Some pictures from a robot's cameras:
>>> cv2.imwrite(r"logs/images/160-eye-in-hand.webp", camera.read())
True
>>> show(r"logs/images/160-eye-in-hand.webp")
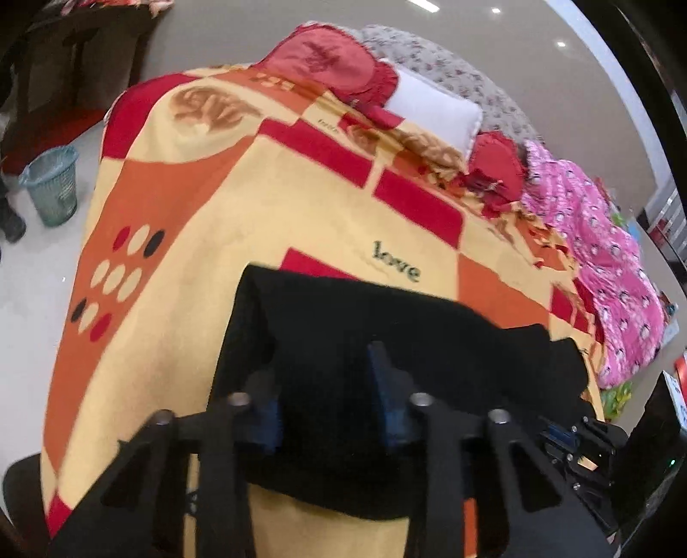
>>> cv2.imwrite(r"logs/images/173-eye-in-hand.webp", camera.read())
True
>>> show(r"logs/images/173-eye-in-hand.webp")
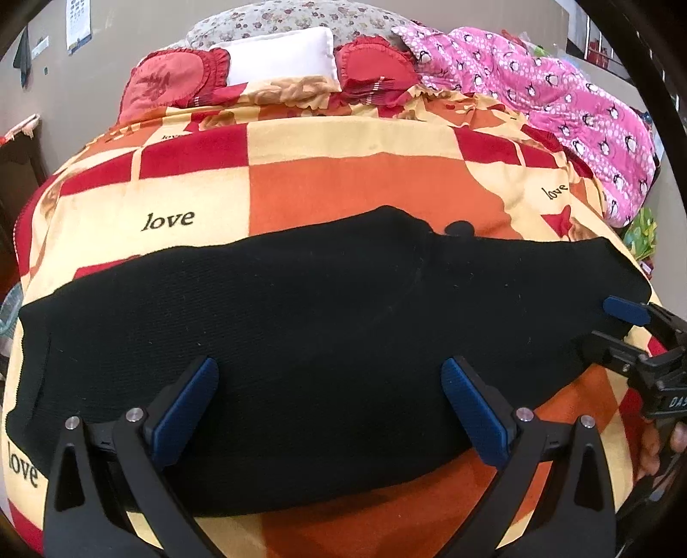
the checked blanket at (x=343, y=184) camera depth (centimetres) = 22.3
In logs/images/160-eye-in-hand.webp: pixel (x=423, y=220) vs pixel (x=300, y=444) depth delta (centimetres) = 17.1
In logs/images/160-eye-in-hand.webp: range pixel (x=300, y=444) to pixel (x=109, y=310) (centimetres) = 20.6
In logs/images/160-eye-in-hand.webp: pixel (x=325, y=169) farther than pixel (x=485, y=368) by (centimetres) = 7.7
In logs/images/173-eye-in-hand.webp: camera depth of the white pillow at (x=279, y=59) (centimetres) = 54.4
